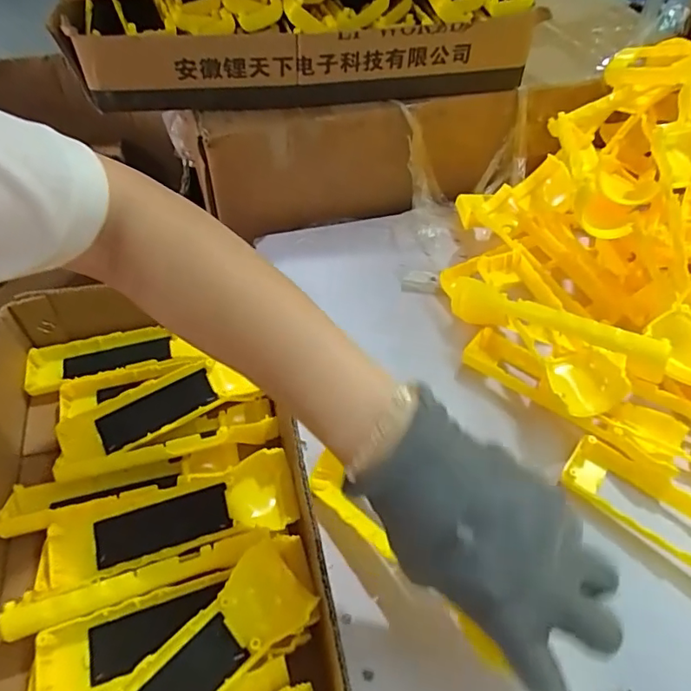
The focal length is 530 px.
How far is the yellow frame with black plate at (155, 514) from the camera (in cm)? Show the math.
Opposite edges: (41, 555), (292, 484)
Actual size ≈ 18.0 cm
Size in pixels = √((292 - 41)² + (555 - 484)²) = 261 px
Depth = focal length × actual size / size in pixels = 530 × 18.0 / 261 = 36.6 cm
